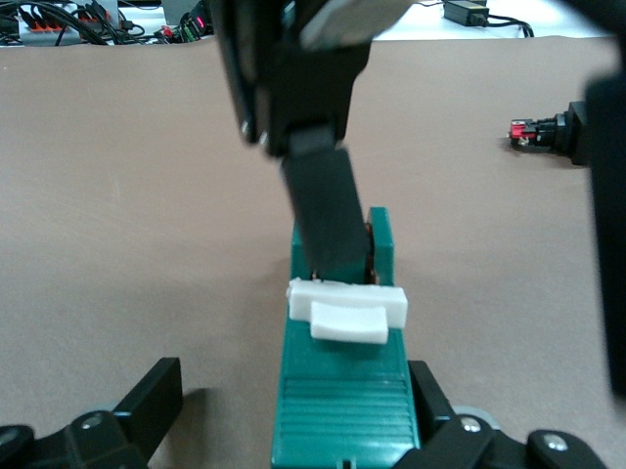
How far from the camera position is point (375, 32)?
0.110m

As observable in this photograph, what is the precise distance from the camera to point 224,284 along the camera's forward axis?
19.8 centimetres

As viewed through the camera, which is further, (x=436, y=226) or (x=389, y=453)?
(x=436, y=226)

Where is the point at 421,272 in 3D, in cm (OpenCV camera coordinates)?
(5.7, 1.8, 20.4)

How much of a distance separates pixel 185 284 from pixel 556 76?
0.505 metres

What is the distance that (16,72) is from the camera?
1.620 feet

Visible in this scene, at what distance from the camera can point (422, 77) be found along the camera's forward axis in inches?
18.21

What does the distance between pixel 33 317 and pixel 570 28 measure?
2.865 ft

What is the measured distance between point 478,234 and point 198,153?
0.223 m

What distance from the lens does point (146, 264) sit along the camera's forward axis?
211 mm

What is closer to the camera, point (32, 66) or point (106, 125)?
point (106, 125)

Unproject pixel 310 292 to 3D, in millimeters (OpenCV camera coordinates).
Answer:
(-2, 19, 131)

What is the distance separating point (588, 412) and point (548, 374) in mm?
18

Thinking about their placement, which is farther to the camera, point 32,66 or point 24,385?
point 32,66

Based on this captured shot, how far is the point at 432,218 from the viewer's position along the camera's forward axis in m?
0.241

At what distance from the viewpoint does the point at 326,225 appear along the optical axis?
5.08 inches

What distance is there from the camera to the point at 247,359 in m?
0.164
